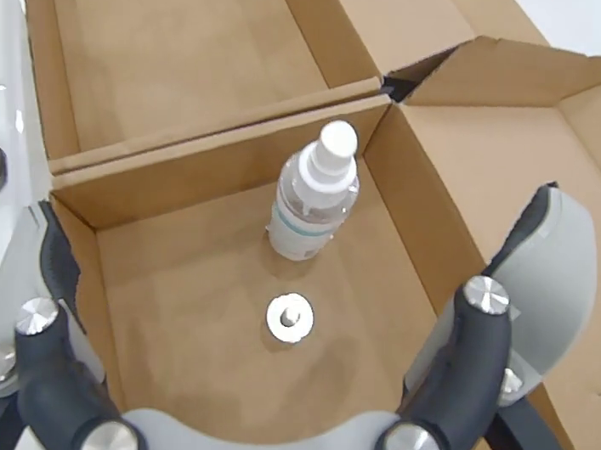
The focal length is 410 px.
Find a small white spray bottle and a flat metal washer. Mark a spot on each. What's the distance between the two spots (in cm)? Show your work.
Small white spray bottle: at (313, 194), depth ~ 18.4 cm
Flat metal washer: at (291, 319), depth ~ 26.4 cm
Offset across the image ~ 8.6 cm
Depth offset = 26.4 - 18.4 = 8.0 cm
Total distance = sqrt(offset across the image**2 + depth offset**2) = sqrt(8.6**2 + 8.0**2) = 11.7 cm
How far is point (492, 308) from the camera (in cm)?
8.1
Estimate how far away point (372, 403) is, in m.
0.249
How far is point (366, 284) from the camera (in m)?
0.278
